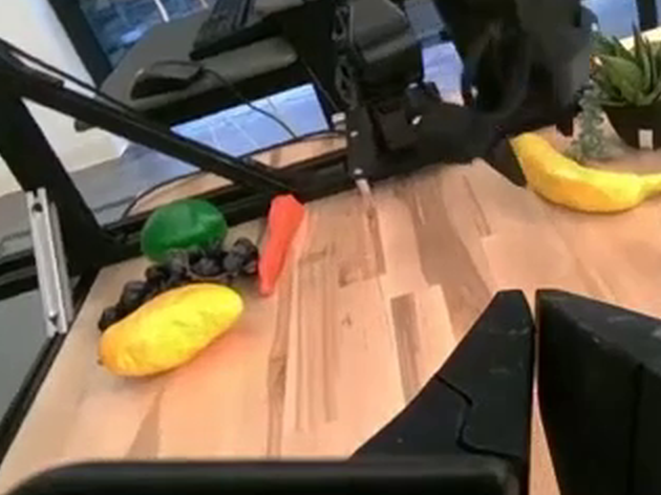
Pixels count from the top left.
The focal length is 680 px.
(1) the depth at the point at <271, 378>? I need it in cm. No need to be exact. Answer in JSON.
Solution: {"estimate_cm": 55}
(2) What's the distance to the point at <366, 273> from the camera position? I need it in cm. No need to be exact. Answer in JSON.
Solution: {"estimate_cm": 61}
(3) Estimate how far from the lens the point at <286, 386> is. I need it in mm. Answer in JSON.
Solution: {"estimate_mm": 530}
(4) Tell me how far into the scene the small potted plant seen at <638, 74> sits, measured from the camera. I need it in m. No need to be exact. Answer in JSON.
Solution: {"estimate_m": 0.57}
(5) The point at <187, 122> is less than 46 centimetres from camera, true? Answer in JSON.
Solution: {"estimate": false}
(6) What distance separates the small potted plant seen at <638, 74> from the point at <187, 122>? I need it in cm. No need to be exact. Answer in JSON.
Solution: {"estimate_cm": 73}
